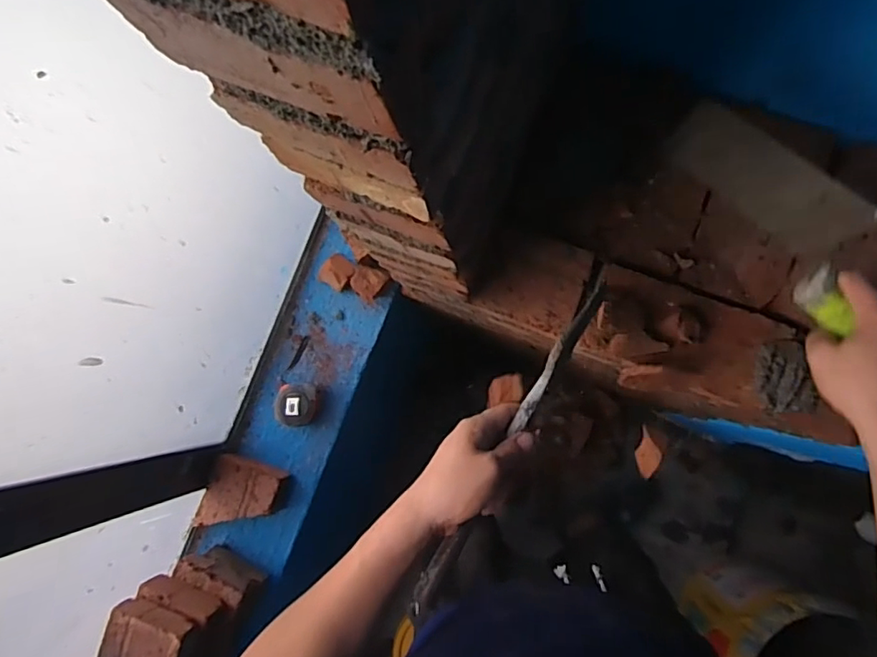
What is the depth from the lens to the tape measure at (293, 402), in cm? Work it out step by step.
Opposite edges: (274, 405), (318, 405)
Physical size across the line of sight ≈ 6.6 cm
Apparent size = 318 − 274 = 44 px
Focal length ≈ 550 px
Depth = focal length × physical size ÷ apparent size = 550 × 6.6 ÷ 44 = 82.5 cm
